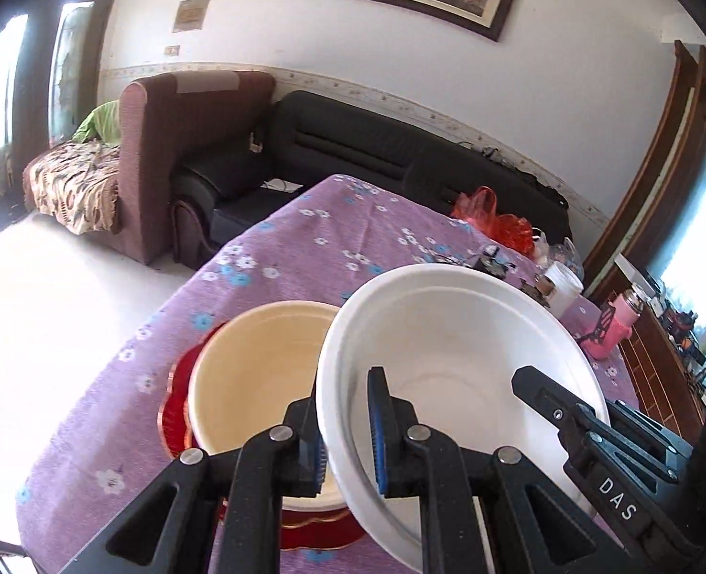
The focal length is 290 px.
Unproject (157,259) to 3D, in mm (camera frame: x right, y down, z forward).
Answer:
(-1032, -153, 1307)

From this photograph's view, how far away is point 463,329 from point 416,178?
4.503ft

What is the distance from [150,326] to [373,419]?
0.890ft

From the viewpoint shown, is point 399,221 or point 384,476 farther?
point 399,221

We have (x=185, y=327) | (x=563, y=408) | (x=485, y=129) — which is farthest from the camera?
(x=485, y=129)

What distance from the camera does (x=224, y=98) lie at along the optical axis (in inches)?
43.72

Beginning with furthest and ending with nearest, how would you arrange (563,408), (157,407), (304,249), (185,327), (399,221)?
(399,221) > (304,249) > (185,327) > (157,407) > (563,408)

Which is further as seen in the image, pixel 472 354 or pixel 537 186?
pixel 537 186

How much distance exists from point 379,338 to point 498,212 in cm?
151.8

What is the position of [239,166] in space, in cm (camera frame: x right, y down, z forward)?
(-52.3, -56.0, 120.9)

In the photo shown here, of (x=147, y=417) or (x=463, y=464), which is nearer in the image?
(x=463, y=464)

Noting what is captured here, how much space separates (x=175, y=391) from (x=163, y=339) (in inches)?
3.28

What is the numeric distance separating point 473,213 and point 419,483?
1.231 meters

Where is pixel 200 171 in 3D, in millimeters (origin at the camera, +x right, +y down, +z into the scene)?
(-657, -502, 1076)

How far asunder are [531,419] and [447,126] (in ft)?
5.624

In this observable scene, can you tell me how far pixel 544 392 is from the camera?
0.397 ft

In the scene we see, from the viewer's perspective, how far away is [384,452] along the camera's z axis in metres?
0.071

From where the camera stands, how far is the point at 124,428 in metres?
0.165

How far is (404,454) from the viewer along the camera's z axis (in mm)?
71

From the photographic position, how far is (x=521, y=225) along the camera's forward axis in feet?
3.729

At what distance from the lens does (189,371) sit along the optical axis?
0.198 meters

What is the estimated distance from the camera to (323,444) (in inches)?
3.01

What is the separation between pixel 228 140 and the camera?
132.0cm
